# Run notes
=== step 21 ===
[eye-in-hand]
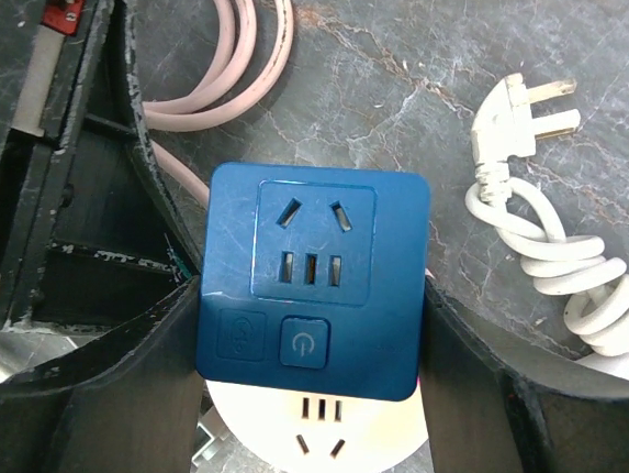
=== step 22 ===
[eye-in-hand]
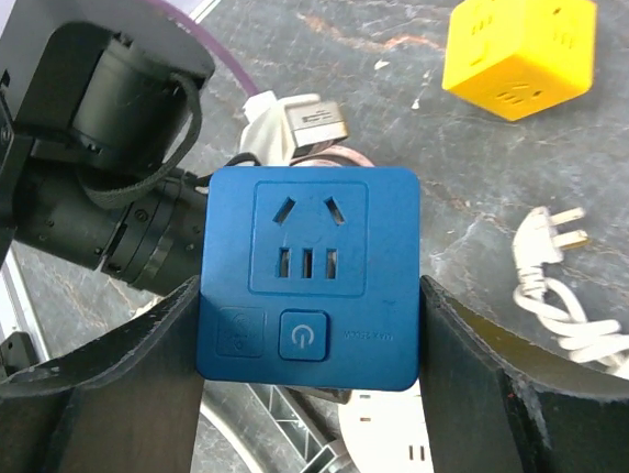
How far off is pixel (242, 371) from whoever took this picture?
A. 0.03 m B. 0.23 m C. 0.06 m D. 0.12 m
D
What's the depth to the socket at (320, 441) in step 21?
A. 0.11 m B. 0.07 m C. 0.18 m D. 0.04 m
C
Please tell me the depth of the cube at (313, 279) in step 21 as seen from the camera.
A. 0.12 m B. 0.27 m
A
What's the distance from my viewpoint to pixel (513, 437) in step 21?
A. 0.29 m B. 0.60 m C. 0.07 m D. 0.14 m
C
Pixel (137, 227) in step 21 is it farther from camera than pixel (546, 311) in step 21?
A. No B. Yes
A
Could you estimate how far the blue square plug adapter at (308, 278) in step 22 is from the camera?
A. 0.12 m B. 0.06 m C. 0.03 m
A
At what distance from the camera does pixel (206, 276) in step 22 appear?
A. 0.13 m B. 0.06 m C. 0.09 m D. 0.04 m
A
